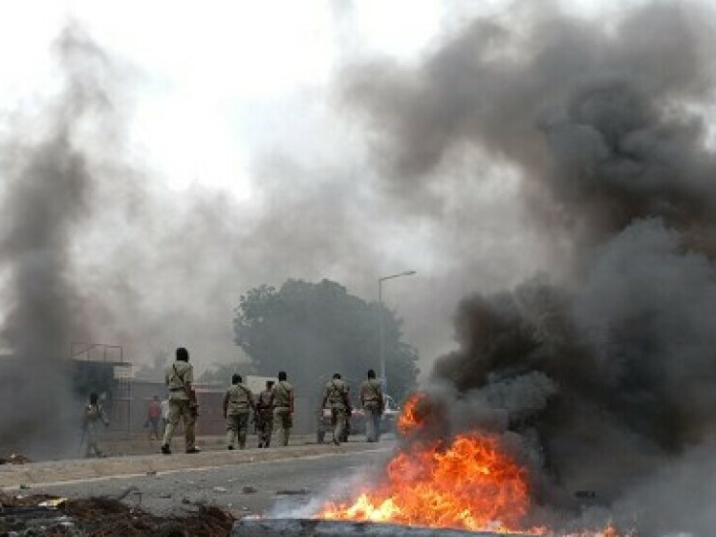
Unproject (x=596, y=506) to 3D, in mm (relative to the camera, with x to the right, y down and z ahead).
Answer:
(2098, 2095, 7664)

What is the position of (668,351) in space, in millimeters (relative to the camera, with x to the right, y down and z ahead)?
(3060, 815, 8565)

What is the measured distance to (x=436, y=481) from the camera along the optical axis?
279 inches

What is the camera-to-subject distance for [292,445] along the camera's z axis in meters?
20.1

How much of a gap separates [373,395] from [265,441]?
2602mm

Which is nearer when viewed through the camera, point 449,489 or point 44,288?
point 449,489

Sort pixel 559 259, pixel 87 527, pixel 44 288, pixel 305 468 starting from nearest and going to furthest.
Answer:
pixel 87 527
pixel 559 259
pixel 305 468
pixel 44 288

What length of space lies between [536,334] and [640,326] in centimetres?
106

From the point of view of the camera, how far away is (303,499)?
8138mm

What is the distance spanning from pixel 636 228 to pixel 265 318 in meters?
57.0

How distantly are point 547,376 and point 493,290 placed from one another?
1591mm

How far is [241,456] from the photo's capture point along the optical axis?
15358 mm

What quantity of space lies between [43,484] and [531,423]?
6.36 m

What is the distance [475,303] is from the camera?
8.90 meters

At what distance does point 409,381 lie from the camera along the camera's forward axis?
59.2 metres

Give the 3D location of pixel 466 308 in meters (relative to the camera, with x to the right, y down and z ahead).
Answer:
(1.11, 0.40, 8.92)

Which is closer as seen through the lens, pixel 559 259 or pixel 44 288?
pixel 559 259

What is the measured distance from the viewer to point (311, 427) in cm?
4361

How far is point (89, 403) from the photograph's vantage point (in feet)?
66.8

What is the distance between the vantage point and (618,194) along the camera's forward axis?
9600mm

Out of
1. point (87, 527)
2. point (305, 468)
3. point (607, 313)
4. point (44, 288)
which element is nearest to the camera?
point (87, 527)

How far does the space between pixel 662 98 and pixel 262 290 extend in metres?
57.5

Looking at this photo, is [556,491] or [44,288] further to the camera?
[44,288]
